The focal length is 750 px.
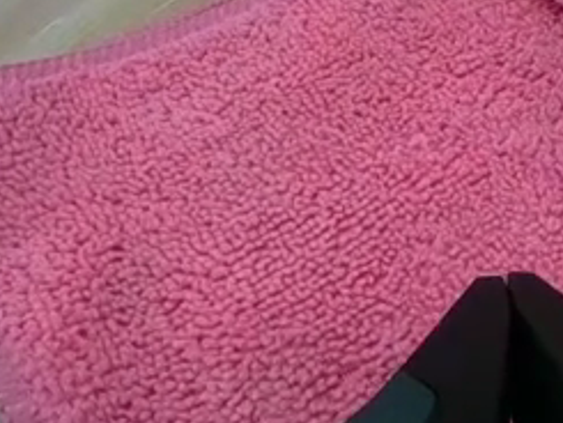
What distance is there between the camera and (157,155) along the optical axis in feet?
0.512

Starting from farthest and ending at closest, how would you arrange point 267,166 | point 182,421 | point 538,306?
point 267,166 → point 182,421 → point 538,306

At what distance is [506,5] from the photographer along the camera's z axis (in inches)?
6.71

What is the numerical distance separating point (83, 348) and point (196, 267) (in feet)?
0.073

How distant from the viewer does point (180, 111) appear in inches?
6.38

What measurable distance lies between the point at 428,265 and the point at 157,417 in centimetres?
5.2

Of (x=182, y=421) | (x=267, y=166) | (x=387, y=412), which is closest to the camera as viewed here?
(x=387, y=412)

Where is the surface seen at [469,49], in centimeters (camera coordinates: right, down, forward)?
(4.3, -3.7, 16.4)

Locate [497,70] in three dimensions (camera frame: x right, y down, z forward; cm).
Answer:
(4.8, -3.1, 15.9)

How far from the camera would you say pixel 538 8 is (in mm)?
169

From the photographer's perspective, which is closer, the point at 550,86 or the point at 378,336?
the point at 378,336

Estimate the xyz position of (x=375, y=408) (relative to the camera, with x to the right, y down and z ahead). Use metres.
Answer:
(0.008, 0.017, 0.066)

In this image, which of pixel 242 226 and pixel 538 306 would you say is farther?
pixel 242 226

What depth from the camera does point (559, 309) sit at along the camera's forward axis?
8.7 cm

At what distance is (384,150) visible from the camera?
151 mm

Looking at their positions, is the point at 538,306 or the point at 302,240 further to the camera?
the point at 302,240

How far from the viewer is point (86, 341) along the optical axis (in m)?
0.134

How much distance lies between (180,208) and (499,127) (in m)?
0.066

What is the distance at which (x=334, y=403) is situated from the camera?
0.401 feet

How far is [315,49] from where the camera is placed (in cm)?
16.9

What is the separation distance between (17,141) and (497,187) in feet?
0.314

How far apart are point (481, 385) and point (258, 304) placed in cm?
6.9

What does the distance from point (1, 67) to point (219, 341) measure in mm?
84
